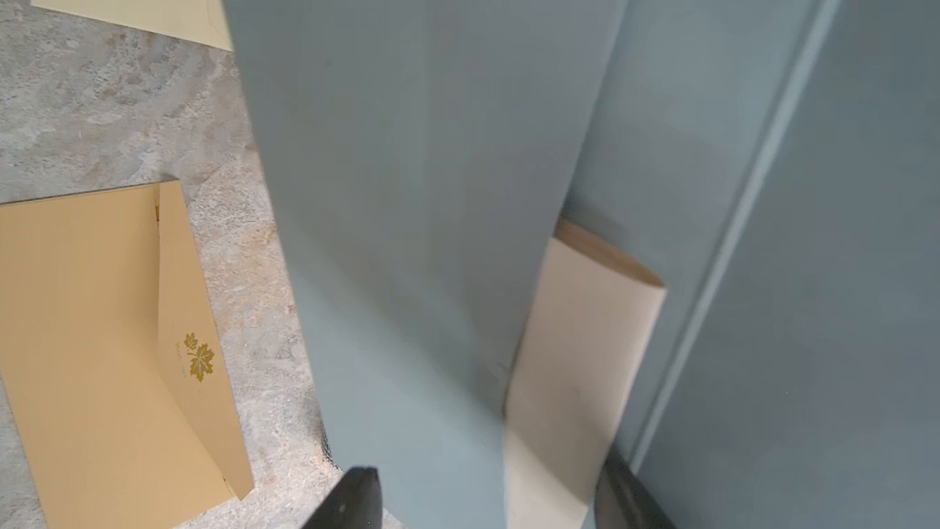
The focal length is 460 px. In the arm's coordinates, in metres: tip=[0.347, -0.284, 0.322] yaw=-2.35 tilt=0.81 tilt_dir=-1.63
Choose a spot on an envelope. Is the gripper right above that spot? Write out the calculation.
Envelope: pixel (83, 266)
Spot straight below the gripper: (232, 310)
Error right in the picture ≈ -0.083 m
Error up in the picture ≈ 0.034 m
Picture right, in the arm's axes = (cos(yaw), sin(yaw)) = (cos(-2.35), sin(-2.35)) = (-0.703, -0.711)
Picture up, in the arm's axes = (-sin(yaw), cos(yaw)) = (0.711, -0.703)
Move = error right × picture right + error up × picture up = -0.083 × (-0.703, -0.711) + 0.034 × (0.711, -0.703) = (0.083, 0.035) m
Goal = tip + move = (0.347, -0.284) + (0.083, 0.035) = (0.430, -0.249) m
Length of the move = √(0.083² + 0.035²) = 0.090 m
Lined up (within 0.02 m)? 0.090 ≥ 0.02, so no
